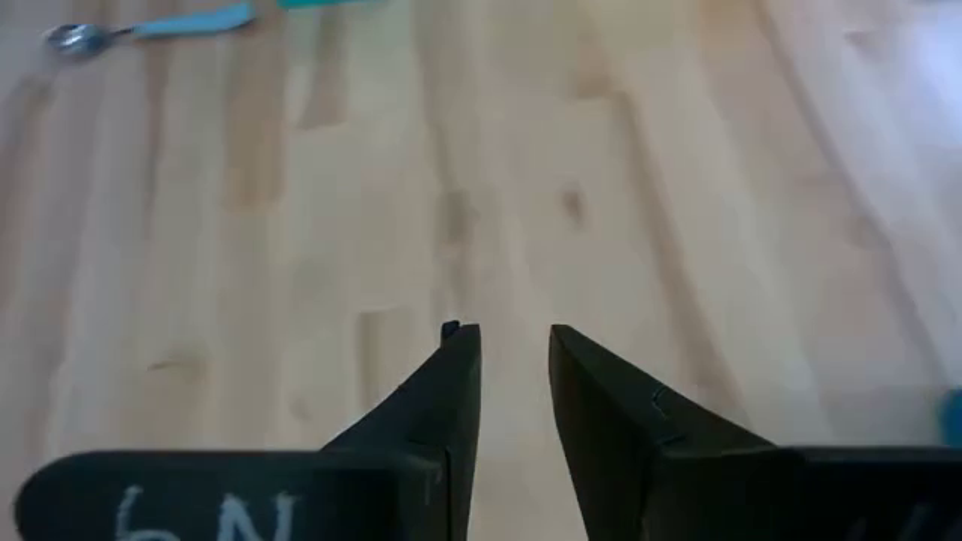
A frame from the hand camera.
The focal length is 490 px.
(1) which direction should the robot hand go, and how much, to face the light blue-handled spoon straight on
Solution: It needs 31.2 centimeters to the left and 8.7 centimeters up.
